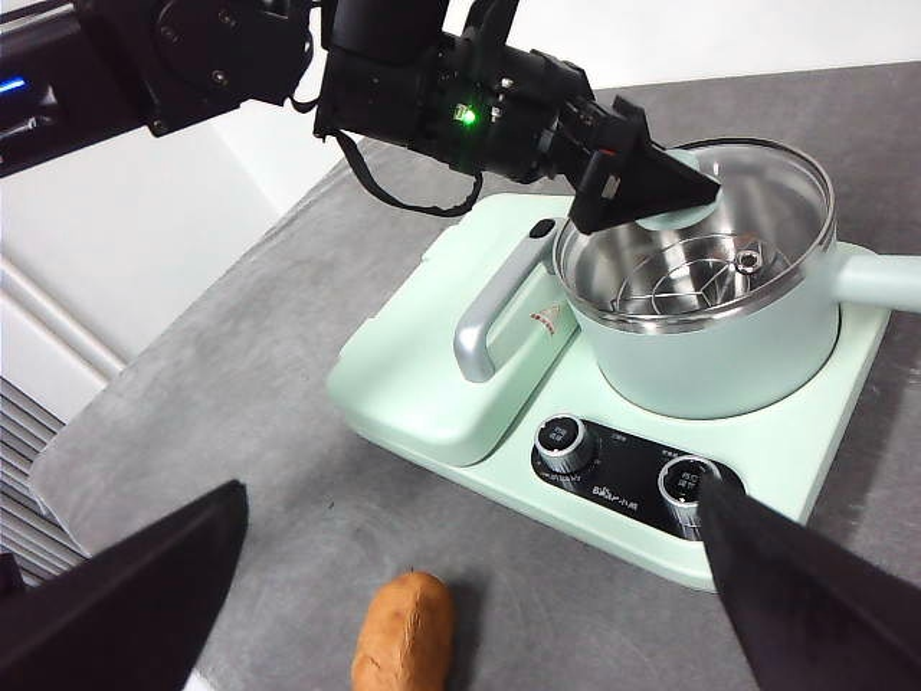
From the current fingertip position, the potato is reached by moving 4 cm left, 23 cm down and 19 cm forward.
